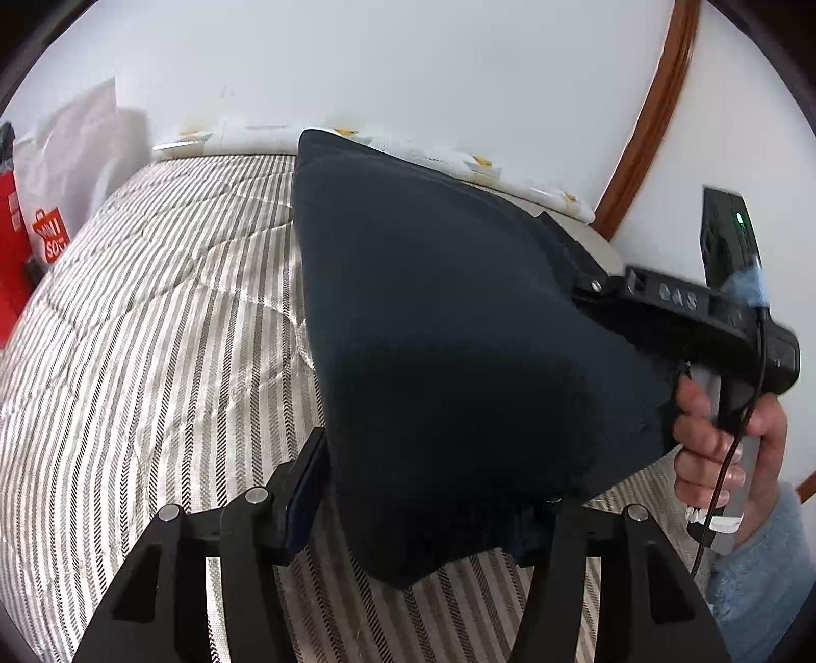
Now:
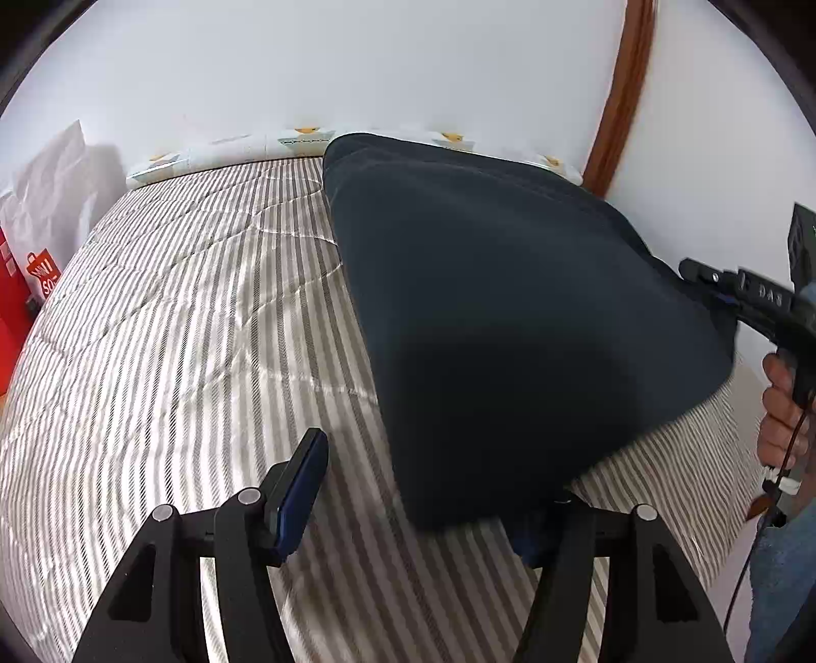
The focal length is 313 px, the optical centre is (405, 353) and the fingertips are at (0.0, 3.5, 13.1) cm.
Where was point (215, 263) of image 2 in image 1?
[258, 253]
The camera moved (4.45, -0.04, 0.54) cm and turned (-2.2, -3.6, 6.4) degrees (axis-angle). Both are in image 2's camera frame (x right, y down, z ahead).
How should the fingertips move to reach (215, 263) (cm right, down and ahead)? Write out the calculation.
Match in image 1: (258, 253)
Lens distortion: too large to triangulate
Depth by eye ≈ 20.3 cm
Right of the camera ≈ -14.7 cm
Down from the camera ≈ -7.0 cm
From the fingertips = (right, down, depth) - fingertips = (-14.7, -7.0, 20.3) - (0.0, 3.5, 13.1) = (-14.7, -10.5, 7.2) cm
Would closing now pinch that exact spot? no
